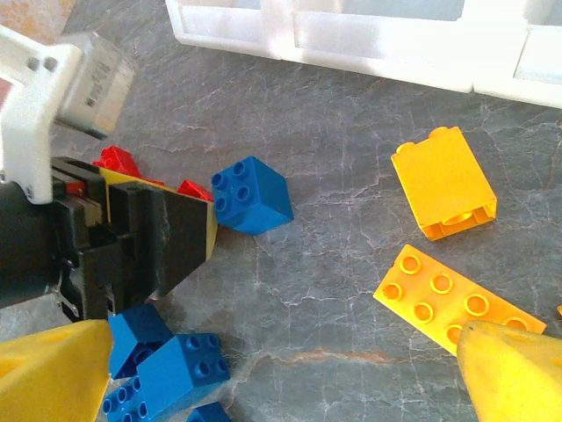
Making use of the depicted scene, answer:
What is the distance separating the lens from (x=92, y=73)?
0.494ft

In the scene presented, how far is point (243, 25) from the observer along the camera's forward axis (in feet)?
0.766

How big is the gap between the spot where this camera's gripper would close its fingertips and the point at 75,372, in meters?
0.051

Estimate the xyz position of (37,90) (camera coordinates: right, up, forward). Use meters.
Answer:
(-0.103, 0.049, 0.141)

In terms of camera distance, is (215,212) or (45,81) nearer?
(45,81)

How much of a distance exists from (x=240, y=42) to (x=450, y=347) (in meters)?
0.225

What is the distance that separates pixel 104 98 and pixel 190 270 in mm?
98

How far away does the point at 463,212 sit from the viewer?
0.462 ft

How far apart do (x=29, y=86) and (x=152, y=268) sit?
9.7 centimetres

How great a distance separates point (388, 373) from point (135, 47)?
40.5cm

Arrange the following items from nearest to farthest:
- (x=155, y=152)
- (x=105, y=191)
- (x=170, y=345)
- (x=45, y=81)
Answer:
(x=45, y=81) < (x=105, y=191) < (x=170, y=345) < (x=155, y=152)

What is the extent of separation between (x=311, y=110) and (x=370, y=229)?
95mm

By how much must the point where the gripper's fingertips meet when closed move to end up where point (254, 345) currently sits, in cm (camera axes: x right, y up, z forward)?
(-1.9, -4.8, 11.5)

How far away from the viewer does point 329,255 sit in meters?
0.200

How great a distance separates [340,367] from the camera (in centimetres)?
17.9

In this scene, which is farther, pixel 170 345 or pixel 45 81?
pixel 170 345

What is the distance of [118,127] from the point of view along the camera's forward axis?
357 mm

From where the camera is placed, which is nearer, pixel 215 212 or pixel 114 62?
pixel 114 62

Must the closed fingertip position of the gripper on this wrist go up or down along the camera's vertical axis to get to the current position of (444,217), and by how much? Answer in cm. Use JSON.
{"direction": "up", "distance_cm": 3.1}

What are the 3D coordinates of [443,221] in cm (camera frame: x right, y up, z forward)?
(6.8, -0.6, 14.7)

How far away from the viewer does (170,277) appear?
0.594 ft

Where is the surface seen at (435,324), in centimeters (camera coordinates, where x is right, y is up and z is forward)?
(6.8, -5.2, 15.3)

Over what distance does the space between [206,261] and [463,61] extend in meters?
0.194

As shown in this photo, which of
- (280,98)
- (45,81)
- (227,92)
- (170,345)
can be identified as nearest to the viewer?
(45,81)

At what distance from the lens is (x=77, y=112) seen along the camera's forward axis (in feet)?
0.489

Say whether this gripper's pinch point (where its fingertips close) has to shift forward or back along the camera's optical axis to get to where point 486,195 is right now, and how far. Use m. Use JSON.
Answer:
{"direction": "forward", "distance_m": 0.045}

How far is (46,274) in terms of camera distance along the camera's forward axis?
0.497 feet
